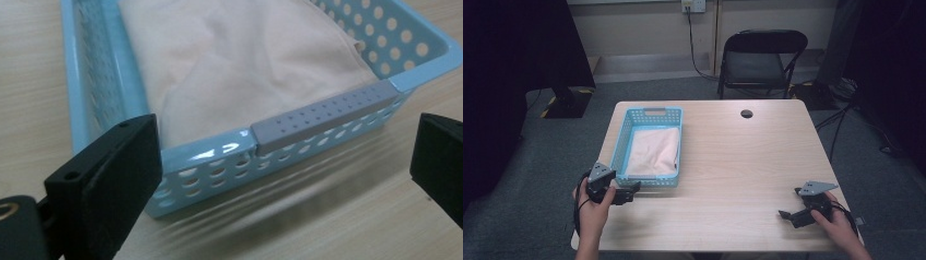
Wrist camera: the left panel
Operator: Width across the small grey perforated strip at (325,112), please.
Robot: 1.5 cm
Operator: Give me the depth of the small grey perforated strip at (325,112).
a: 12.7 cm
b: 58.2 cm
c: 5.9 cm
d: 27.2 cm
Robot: a
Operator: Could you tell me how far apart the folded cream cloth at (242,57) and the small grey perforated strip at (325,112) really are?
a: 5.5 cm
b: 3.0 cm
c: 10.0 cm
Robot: c
